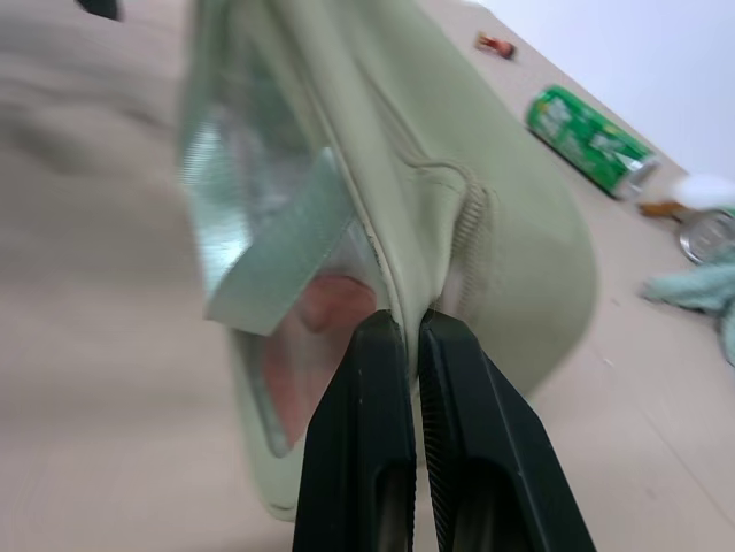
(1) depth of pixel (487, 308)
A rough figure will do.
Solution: approximately 11 cm
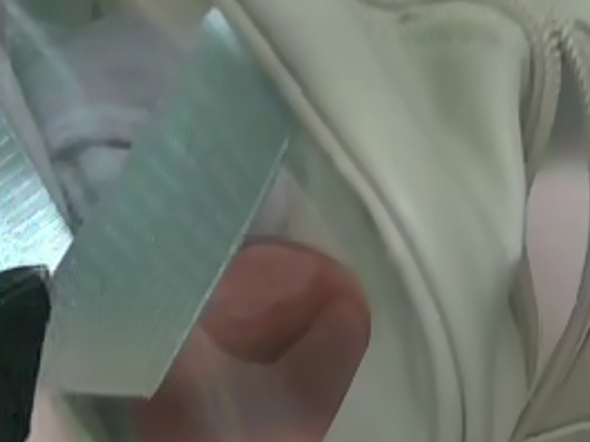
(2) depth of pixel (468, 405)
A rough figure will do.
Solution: approximately 11 cm
